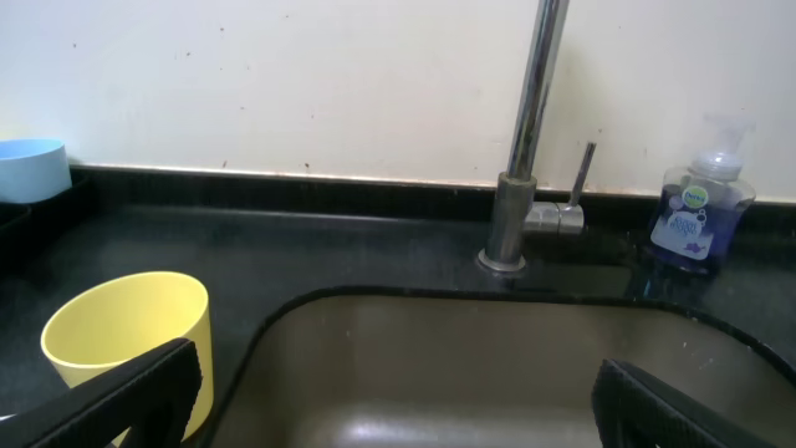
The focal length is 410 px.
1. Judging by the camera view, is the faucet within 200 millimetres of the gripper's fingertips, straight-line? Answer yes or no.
no
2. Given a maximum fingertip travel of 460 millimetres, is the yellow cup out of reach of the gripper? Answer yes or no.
no
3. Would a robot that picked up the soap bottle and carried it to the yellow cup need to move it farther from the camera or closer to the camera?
closer
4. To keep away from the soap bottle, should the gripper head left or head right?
left
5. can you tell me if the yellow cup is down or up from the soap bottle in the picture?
down
